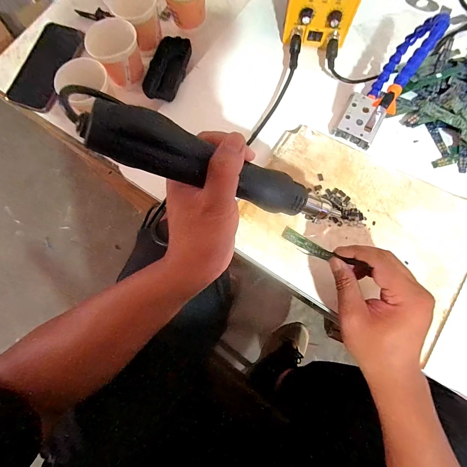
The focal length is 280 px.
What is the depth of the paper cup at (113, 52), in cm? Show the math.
Endpoints: (117, 16), (117, 85)
Real size ≈ 10.3 cm
Size in the image = 85 - 16 = 69 px
Depth = focal length · real size / size in the image = 280 · 10.3 / 69 = 41.8 cm
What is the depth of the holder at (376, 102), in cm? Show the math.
Endpoints: (444, 10), (345, 139)
Real size ≈ 22.0 cm
Size in the image = √((444 - 345)² + (139 - 10)²) = 163 px
Depth = focal length · real size / size in the image = 280 · 22.0 / 163 = 37.8 cm
